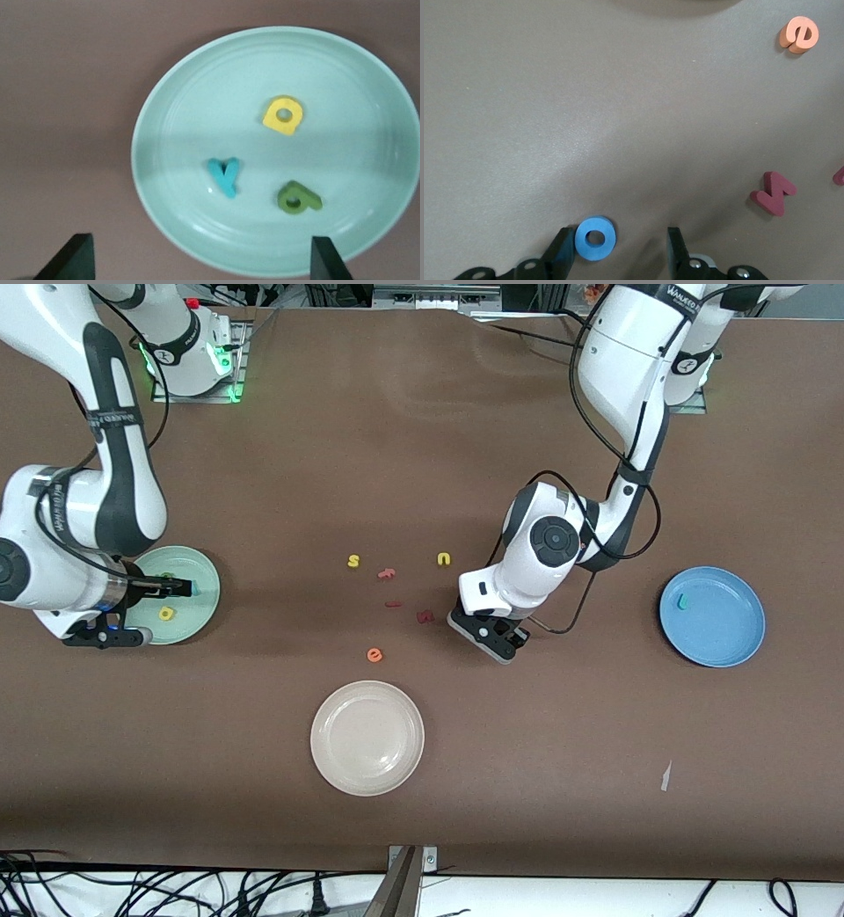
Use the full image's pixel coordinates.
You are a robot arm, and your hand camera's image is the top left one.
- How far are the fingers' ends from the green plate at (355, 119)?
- 5.8 in.
